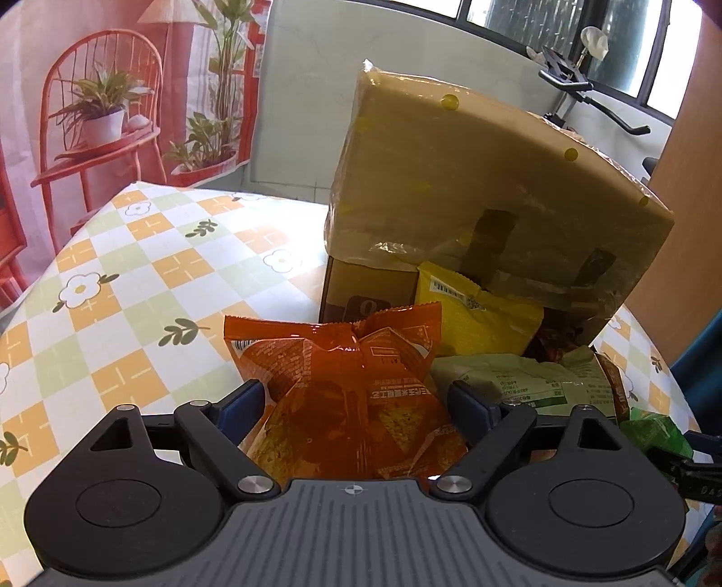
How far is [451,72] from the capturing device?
1276 millimetres

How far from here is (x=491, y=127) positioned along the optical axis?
0.578 ft

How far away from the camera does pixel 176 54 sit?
706 mm

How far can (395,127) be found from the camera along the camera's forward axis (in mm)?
185

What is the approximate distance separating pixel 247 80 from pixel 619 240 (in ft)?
4.39

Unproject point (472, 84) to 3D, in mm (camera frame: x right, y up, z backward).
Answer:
(563, 1078, -1311)

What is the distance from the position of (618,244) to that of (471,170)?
155 mm

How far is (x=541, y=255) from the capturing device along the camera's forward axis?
23.8cm

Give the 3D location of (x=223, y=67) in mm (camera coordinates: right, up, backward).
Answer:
(-473, 851, -912)

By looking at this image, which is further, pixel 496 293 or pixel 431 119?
pixel 496 293

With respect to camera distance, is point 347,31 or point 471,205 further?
point 347,31

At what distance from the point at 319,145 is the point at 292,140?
133 millimetres

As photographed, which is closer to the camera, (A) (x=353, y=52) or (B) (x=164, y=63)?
(B) (x=164, y=63)

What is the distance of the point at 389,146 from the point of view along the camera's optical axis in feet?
0.64

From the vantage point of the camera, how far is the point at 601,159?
0.581ft

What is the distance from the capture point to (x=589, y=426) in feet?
0.25

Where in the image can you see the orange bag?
[343, 384]

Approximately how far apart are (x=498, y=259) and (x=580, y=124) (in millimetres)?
1632
